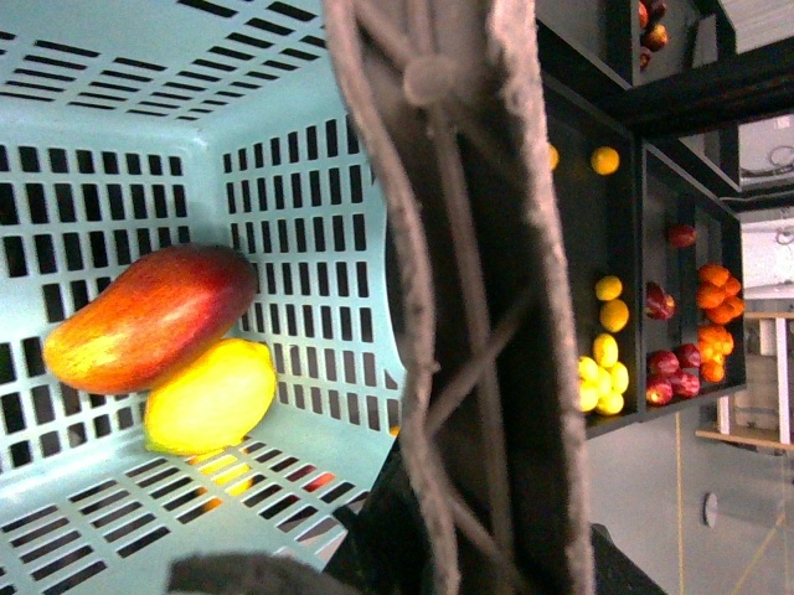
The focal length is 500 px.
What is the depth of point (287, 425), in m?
0.324
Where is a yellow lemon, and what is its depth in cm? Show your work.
Pixel: (211, 396)
Opposite edges: (151, 449), (271, 360)
Apparent size = sqrt((271 - 151)^2 + (449 - 360)^2) = 149 px
Physical size: about 8.9 cm
Depth = focal length * physical size / apparent size = 500 * 8.9 / 149 = 29.9 cm
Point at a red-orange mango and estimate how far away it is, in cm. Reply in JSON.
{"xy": [150, 316], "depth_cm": 25.1}
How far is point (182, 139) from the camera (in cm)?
31.7
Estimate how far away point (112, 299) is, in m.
0.250
